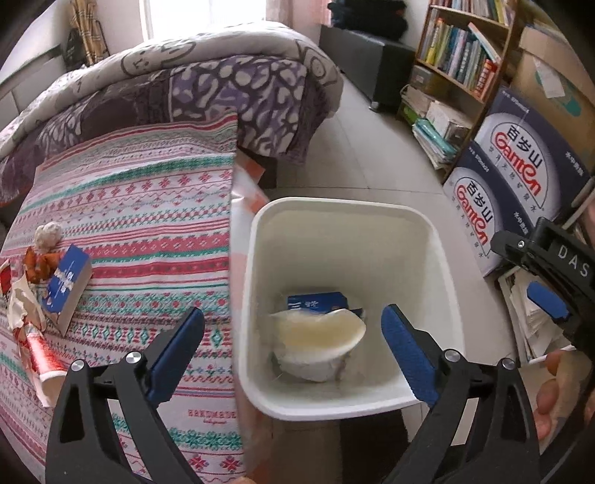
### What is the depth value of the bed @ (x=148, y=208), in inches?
9.5

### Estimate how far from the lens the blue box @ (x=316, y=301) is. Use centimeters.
41.5

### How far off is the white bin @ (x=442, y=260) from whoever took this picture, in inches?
9.0

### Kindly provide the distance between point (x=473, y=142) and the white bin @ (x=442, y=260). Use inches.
22.7

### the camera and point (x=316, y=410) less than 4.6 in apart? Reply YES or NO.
NO

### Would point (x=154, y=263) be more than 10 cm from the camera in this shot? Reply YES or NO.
YES

